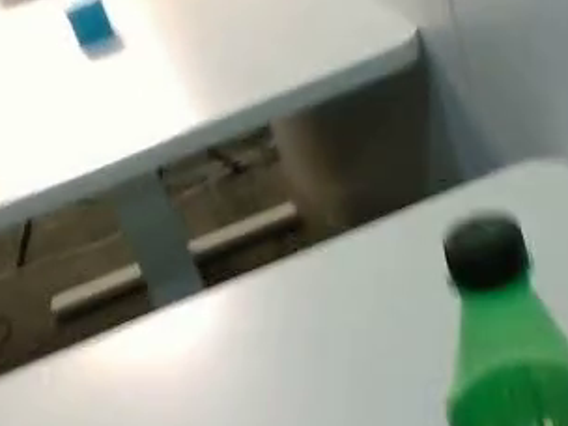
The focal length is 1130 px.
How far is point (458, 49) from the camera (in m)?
1.103
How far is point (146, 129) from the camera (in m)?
1.236
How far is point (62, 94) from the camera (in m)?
1.404
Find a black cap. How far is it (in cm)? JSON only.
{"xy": [488, 256], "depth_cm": 39.4}
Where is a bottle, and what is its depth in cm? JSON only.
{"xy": [525, 402], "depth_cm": 41.0}
